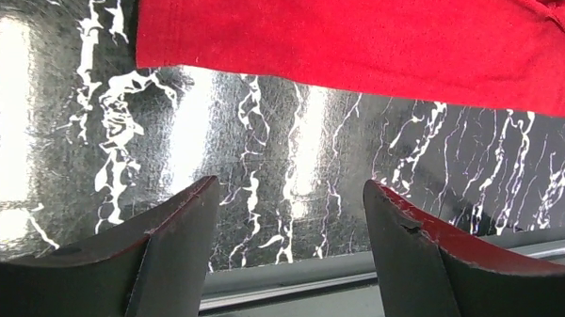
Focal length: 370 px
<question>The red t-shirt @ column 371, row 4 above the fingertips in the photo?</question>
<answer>yes</answer>
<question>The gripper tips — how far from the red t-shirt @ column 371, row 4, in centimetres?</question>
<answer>approx. 21.1 centimetres</answer>
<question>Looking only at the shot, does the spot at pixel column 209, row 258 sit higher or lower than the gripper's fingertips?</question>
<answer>lower</answer>
